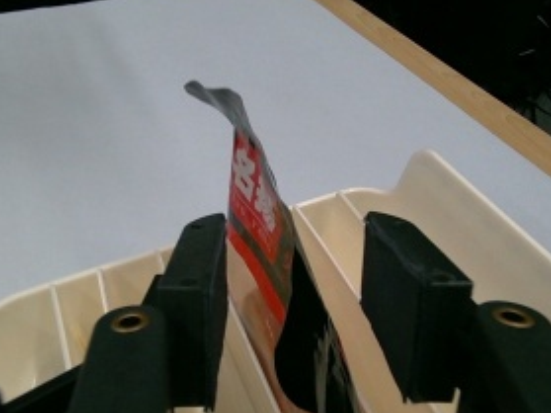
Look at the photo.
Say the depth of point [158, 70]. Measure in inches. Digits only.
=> 17.1
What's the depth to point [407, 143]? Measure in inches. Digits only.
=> 14.5
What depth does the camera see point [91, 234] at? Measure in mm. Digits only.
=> 286
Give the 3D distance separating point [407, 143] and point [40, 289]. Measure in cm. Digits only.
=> 29.6
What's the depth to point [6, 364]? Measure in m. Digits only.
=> 0.197
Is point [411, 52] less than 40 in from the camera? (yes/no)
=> yes
